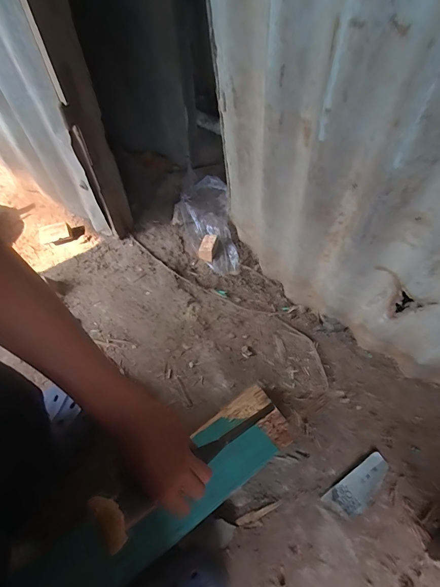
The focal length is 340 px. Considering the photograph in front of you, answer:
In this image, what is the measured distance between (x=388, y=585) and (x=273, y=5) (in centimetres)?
67.3

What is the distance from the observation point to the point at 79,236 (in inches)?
27.84

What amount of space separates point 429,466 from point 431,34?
53.9 cm

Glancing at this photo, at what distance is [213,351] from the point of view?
59.6cm

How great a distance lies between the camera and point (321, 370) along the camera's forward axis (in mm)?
572

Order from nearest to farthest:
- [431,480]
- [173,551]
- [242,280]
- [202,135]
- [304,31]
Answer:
[304,31] < [173,551] < [431,480] < [242,280] < [202,135]

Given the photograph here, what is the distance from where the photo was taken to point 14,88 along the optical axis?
485mm

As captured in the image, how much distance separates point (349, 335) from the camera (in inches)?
23.51

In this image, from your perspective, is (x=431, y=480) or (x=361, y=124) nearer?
(x=361, y=124)

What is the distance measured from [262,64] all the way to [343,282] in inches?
11.23

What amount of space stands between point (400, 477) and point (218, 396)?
0.291 meters

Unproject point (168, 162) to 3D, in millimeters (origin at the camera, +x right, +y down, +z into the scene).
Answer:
(-114, -289, 758)

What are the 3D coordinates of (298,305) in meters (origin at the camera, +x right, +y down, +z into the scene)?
(0.147, 0.023, 0.640)

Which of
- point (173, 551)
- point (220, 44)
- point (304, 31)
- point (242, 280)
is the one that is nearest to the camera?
point (304, 31)

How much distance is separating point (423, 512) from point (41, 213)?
873 millimetres

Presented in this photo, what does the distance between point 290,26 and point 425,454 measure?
1.894 feet

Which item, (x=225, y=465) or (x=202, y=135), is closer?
(x=225, y=465)

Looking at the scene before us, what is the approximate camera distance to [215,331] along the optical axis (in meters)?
0.613

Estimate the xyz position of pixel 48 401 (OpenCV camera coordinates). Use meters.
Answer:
(-0.260, 0.164, 0.521)

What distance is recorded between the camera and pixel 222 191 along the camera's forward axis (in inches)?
28.99

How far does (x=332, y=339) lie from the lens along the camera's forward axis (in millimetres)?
598

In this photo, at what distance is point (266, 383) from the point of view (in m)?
0.571

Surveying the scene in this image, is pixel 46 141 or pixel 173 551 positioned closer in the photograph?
pixel 173 551
